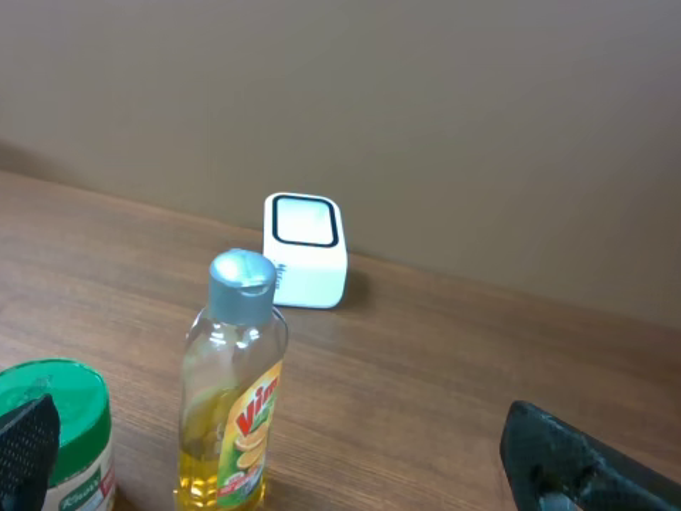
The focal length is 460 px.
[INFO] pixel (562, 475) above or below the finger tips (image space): below
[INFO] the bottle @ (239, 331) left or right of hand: left
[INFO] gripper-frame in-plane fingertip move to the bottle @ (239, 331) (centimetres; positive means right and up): (-2.0, -4.8)
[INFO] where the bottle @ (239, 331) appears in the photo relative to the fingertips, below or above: above
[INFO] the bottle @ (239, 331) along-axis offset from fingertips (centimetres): 10.4
